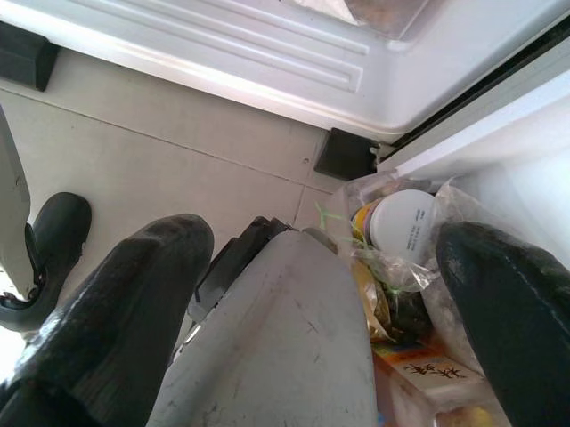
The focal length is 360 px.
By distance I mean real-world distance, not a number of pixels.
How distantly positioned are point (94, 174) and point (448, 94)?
0.49 m

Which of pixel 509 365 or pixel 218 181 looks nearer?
pixel 509 365

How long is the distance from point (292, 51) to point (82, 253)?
0.41 metres

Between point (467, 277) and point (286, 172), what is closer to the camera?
point (467, 277)

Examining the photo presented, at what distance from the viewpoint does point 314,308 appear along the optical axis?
0.12 m

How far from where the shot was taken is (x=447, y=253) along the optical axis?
0.10 meters

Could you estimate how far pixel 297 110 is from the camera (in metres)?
0.47

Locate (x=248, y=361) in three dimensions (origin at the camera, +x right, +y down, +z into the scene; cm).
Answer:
(-1.0, 4.0, 9.4)

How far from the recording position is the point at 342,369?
0.11 m

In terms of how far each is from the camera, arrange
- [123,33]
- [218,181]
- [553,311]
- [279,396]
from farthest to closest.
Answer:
[218,181] > [123,33] > [279,396] > [553,311]

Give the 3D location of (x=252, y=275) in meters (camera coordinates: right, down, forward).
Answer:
(-0.012, 0.025, 0.137)

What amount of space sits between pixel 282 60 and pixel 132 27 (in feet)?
0.62

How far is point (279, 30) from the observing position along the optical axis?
1.465 ft

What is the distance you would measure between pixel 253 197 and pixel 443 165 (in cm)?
31.1

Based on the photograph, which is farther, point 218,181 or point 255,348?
point 218,181

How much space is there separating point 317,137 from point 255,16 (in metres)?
0.20

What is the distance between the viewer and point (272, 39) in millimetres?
448

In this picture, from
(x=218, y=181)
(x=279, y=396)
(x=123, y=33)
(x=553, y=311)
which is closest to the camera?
(x=553, y=311)

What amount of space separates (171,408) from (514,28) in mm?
321

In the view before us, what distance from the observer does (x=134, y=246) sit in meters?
0.07

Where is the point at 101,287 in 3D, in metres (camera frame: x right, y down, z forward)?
(-0.031, 0.013, 0.061)

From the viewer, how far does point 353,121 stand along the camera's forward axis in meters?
0.46

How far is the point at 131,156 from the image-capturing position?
1.819ft
